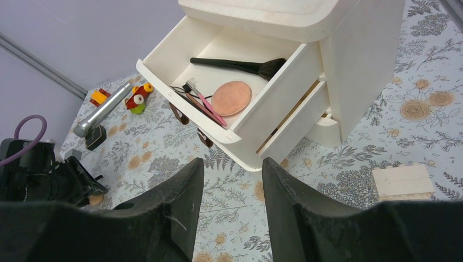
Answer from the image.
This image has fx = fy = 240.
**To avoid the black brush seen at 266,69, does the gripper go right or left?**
left

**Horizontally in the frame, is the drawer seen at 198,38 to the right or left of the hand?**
left

